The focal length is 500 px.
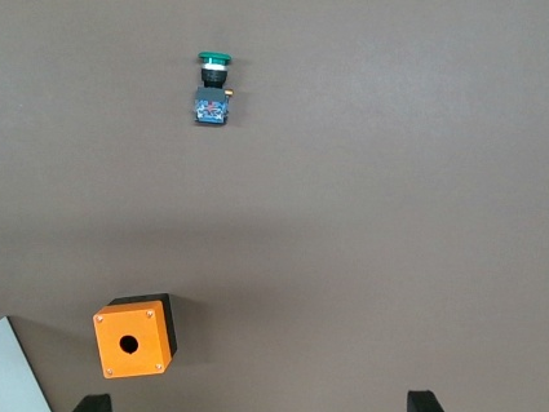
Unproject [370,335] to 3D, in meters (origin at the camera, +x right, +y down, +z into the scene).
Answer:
(0.121, 0.164, 0.625)

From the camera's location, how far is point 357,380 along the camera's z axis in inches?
24.93

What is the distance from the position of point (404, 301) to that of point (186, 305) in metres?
0.28

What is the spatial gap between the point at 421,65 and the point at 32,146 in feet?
1.56

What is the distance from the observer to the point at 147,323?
1.871 feet

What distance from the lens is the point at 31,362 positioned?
653 mm

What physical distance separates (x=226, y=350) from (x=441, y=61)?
1.445 ft

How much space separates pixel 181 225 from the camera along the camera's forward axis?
0.62 metres

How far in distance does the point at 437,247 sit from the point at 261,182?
229 millimetres

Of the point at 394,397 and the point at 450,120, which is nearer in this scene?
the point at 450,120

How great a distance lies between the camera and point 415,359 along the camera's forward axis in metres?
0.62

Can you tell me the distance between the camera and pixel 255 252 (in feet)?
2.03

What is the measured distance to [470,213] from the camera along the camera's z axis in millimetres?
598

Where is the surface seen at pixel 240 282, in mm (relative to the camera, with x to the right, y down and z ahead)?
(-42, 96, 626)

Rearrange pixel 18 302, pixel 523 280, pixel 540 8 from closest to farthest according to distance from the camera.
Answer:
pixel 540 8, pixel 523 280, pixel 18 302

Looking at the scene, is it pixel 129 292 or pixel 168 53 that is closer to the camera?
pixel 168 53

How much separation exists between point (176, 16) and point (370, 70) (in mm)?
234

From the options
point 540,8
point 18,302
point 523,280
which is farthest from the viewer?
point 18,302

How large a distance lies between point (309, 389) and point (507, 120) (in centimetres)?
41.3

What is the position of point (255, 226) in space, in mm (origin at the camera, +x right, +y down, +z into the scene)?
(-23, 26, 616)

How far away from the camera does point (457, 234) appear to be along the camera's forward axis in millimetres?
602

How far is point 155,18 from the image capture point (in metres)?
0.59

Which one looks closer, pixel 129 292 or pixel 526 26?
pixel 526 26
